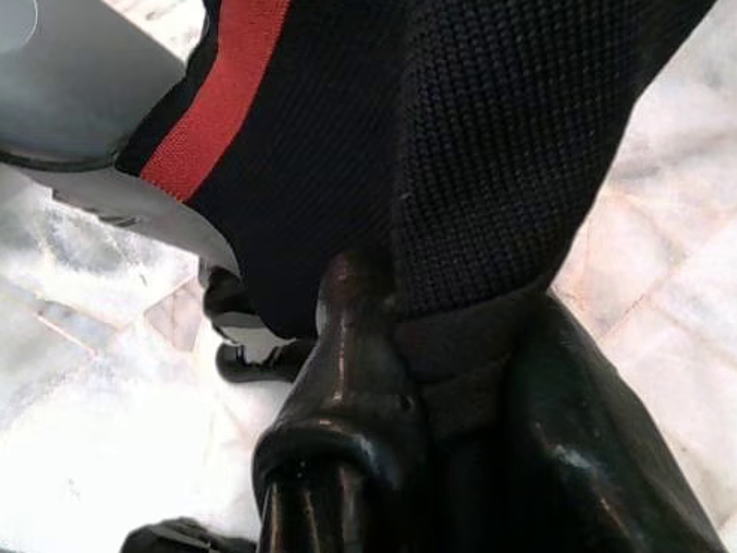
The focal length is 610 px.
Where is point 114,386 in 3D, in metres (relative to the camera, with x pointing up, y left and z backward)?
(-0.146, 0.338, -0.807)

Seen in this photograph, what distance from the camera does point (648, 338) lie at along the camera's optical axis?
0.829 metres

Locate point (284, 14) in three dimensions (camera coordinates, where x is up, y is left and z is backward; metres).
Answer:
(0.043, 0.014, -0.096)

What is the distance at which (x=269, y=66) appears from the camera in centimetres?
10.4

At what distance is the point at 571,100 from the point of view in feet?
0.190

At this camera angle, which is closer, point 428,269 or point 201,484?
point 428,269

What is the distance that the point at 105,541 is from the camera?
72.6cm

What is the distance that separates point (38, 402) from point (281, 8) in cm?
85.2

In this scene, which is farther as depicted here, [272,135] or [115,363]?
[115,363]

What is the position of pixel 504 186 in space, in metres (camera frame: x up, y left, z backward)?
(0.009, -0.014, -0.060)

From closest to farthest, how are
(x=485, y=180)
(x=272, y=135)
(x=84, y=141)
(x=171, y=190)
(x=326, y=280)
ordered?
(x=485, y=180), (x=326, y=280), (x=272, y=135), (x=171, y=190), (x=84, y=141)

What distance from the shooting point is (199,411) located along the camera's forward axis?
2.582ft

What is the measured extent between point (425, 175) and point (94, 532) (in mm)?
813

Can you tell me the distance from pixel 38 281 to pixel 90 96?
738 millimetres

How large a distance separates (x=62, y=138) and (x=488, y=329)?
24.2cm

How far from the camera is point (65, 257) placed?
2.947ft

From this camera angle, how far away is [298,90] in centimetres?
10.4

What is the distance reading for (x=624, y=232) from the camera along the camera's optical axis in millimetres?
903

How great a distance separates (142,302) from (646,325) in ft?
2.319

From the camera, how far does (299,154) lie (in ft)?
0.368

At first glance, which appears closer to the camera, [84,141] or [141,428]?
[84,141]

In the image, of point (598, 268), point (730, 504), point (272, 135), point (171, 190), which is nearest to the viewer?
point (272, 135)
